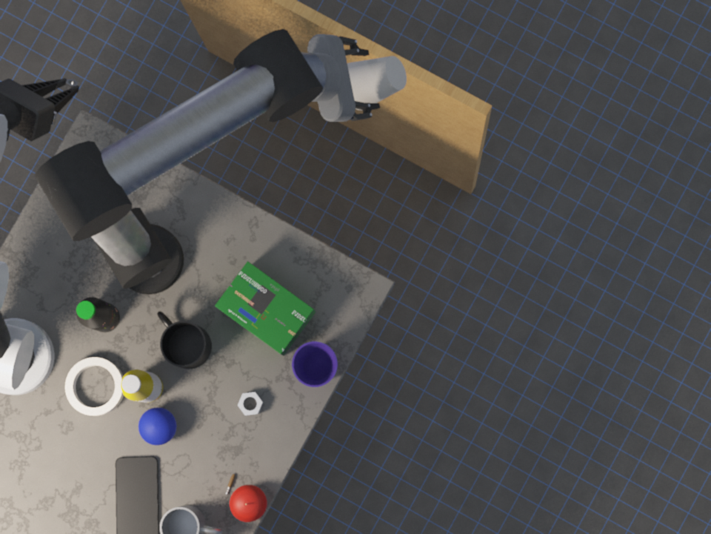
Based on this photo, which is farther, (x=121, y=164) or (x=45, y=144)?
(x=45, y=144)

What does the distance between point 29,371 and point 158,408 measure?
0.240 metres

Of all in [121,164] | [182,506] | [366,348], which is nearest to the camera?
[121,164]

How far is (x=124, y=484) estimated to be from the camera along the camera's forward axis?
9.209 ft

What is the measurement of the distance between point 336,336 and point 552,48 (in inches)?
41.52

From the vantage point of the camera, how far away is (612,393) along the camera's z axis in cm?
345.7

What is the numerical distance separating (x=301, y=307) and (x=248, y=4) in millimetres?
555

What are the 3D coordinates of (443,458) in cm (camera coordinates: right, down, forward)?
(19.1, 41.7, 345.7)

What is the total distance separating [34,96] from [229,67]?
101.2 centimetres

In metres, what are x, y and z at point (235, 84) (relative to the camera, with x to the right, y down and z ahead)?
(-0.173, -0.263, 2.289)

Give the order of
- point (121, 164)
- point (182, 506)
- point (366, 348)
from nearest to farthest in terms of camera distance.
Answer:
point (121, 164) → point (182, 506) → point (366, 348)

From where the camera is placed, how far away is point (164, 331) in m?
2.762

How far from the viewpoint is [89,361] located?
2.818m

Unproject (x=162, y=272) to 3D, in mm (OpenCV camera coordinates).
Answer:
(-343, 10, 2818)

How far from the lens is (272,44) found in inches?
91.44

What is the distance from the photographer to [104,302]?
274.3 cm

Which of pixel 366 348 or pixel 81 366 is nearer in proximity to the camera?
pixel 81 366

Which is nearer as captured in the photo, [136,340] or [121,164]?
[121,164]

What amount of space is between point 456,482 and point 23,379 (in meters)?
1.117

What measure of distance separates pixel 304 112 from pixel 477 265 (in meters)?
0.518

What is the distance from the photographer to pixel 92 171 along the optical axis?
213.7 centimetres

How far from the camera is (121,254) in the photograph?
2506mm

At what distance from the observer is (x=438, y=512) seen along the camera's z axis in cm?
344.5
